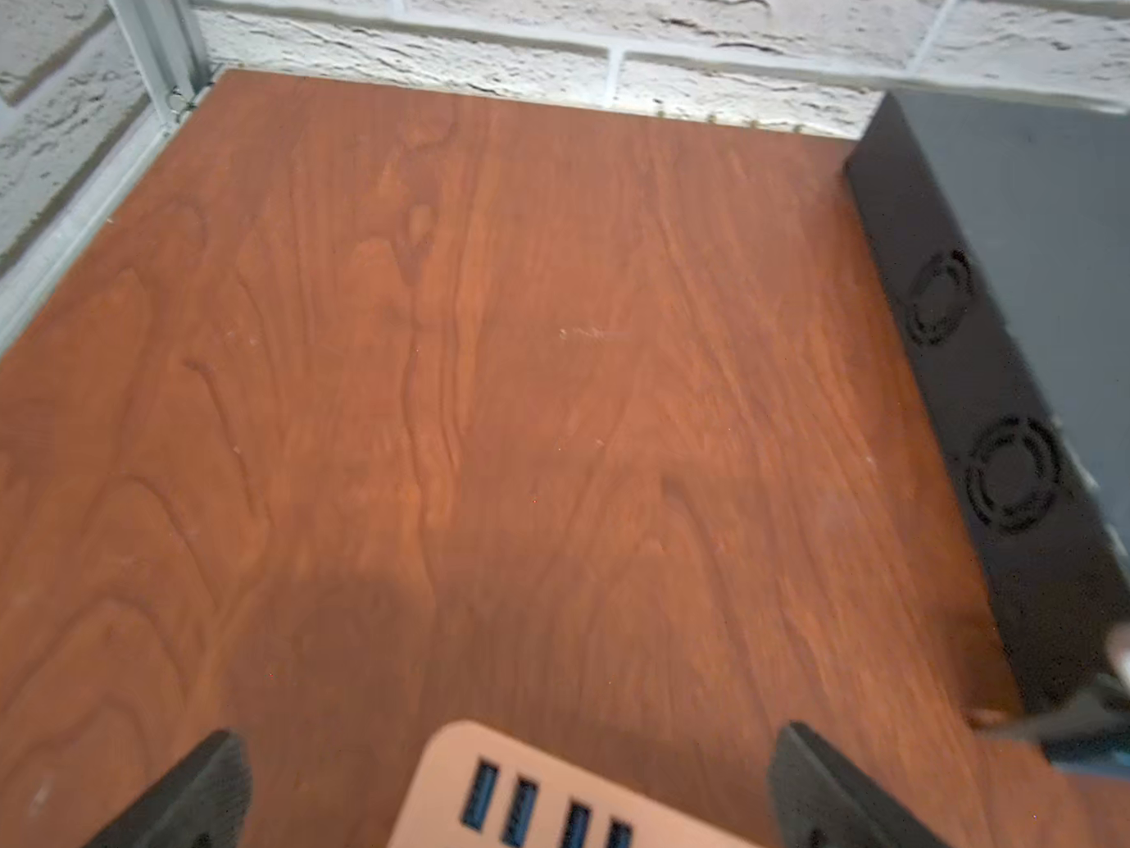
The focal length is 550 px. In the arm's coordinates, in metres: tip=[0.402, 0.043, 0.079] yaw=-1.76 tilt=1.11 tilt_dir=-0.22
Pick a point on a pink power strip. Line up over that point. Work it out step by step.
Pink power strip: at (548, 821)
Where the gripper would land: (510, 771)
Error right in the picture ~ 0.008 m
Error up in the picture ~ -0.009 m
Picture right, in the arm's axes = (cos(yaw), sin(yaw)) = (cos(-1.76), sin(-1.76)) = (-0.188, -0.982)
Picture up, in the arm's axes = (-sin(yaw), cos(yaw)) = (0.982, -0.188)
Move = error right * picture right + error up * picture up = 0.008 * (-0.188, -0.982) + (-0.009) * (0.982, -0.188) = (-0.010, -0.006) m
New position = tip + move = (0.402, 0.043) + (-0.010, -0.006) = (0.392, 0.037) m
Length of the move = sqrt((-0.010)**2 + (-0.006)**2) = 0.012 m
Lined up before moving (within 0.02 m)? 0.012 < 0.02, so yes
